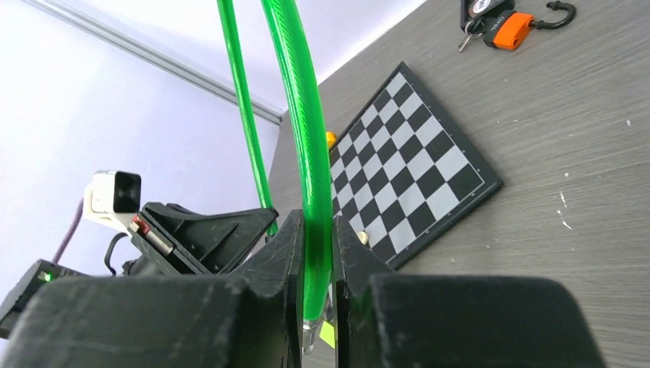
What margin of depth does the spot at x=264, y=120 have over the spot at x=442, y=88, in cm? Digits only.
57.2
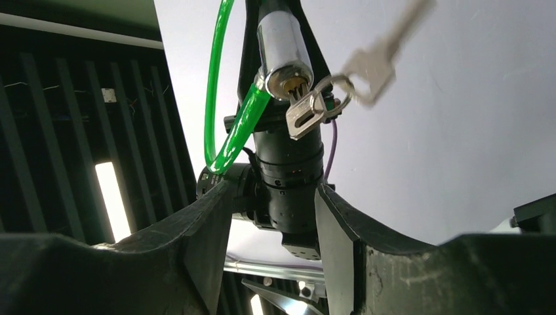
What margin of depth does the spot at x=149, y=52 have over the spot at x=60, y=230, in cm? Digits only.
43.4
